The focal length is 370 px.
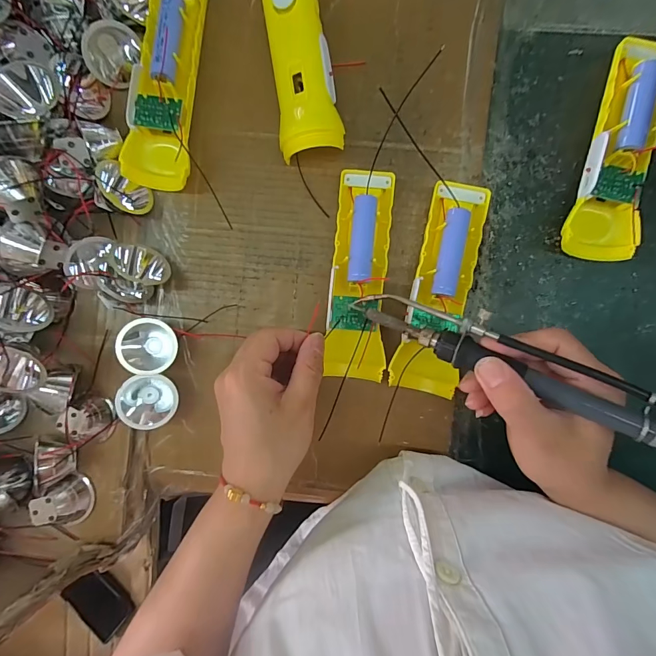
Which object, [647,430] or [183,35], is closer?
[647,430]

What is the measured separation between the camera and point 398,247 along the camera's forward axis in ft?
0.995

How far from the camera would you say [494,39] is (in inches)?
10.92

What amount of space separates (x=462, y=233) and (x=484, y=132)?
8.7cm

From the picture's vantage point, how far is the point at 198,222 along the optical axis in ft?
1.019

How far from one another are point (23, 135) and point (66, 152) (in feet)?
0.077

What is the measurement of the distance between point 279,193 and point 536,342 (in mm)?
218

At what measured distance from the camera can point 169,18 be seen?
26.6 cm

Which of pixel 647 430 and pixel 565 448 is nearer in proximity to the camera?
pixel 647 430

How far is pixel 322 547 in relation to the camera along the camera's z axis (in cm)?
23.8

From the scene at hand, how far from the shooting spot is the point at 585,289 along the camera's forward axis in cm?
29.8

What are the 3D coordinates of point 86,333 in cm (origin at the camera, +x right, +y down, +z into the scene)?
(-20.0, 0.5, 31.0)

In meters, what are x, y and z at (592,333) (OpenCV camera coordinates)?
(0.212, 0.005, 0.301)

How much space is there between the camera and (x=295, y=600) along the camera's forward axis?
20.9 cm

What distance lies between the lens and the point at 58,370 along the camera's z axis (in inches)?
12.25

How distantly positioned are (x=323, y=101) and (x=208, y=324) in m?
0.194

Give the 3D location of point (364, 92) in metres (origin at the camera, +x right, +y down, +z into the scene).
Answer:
(0.028, -0.183, 0.291)

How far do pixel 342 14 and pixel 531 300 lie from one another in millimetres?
266

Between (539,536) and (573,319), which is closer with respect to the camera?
(539,536)

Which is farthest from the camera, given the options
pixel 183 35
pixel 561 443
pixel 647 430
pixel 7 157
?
pixel 183 35

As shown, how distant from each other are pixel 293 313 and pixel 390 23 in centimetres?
23.2

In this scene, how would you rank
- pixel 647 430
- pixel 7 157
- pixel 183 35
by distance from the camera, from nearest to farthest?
pixel 647 430
pixel 7 157
pixel 183 35

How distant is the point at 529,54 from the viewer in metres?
0.283
